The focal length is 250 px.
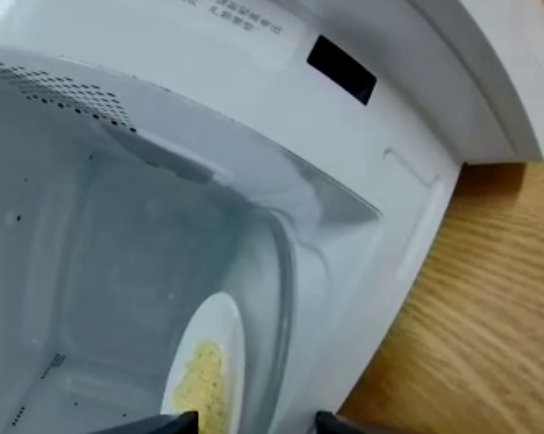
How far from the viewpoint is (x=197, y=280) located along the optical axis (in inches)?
12.24

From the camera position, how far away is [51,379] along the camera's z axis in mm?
200

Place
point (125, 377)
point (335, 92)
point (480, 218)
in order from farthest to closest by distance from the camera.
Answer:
point (125, 377)
point (480, 218)
point (335, 92)

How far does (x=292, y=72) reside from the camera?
0.067m

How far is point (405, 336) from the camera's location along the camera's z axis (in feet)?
0.322

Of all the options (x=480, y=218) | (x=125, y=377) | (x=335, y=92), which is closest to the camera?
(x=335, y=92)

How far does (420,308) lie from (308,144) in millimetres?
88

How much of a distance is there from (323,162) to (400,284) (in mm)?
53

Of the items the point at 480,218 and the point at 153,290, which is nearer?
the point at 480,218

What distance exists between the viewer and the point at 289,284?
0.361 feet

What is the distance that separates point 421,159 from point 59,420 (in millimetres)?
383

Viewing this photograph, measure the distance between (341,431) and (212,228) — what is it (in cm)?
27.9

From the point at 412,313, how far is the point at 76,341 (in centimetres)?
38.2

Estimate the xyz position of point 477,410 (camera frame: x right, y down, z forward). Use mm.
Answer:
(76, 61, 56)

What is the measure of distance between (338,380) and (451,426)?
0.049 m

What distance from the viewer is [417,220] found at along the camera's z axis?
86 mm

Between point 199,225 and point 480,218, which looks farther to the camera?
point 199,225

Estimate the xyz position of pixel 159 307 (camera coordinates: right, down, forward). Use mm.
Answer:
(-151, 114, 295)

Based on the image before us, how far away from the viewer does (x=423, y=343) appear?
8.9cm

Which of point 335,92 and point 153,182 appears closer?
point 335,92

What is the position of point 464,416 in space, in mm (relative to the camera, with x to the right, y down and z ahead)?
(73, 66, 58)

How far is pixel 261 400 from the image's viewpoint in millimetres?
86

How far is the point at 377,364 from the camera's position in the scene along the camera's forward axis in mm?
102
